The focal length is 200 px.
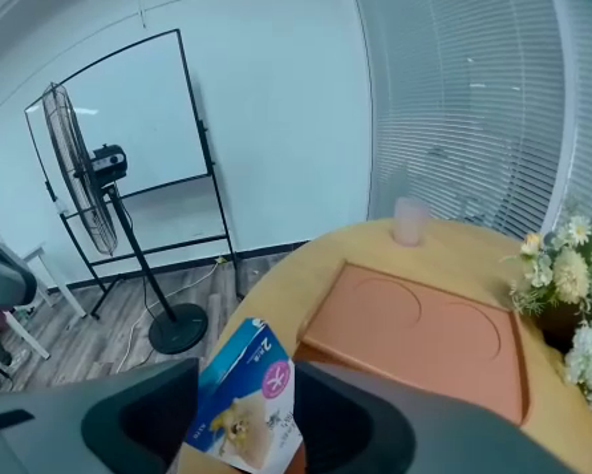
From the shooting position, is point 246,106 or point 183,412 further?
point 246,106

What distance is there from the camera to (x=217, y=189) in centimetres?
125.0

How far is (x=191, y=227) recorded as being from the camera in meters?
1.60

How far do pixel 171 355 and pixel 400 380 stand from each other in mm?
1305

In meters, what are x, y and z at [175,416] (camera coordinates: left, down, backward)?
(0.046, 0.073, -0.053)

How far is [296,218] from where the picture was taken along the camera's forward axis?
6.031 ft

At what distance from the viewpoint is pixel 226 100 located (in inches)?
50.60

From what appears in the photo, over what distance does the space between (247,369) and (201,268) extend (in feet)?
6.30

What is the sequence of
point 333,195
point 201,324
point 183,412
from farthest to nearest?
1. point 333,195
2. point 201,324
3. point 183,412

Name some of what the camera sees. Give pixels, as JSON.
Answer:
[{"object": "package", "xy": [247, 401]}]

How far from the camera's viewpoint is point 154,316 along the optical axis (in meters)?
1.20

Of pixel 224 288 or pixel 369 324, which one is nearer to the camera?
pixel 369 324

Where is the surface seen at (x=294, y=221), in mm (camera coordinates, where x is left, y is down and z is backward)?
(16, -145, -1842)

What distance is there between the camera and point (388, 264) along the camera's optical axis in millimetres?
418

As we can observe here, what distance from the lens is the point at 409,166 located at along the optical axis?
115.6 cm

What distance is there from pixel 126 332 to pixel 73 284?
133.5 centimetres

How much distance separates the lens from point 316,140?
1.57 m

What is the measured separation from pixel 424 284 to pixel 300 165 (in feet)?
5.01
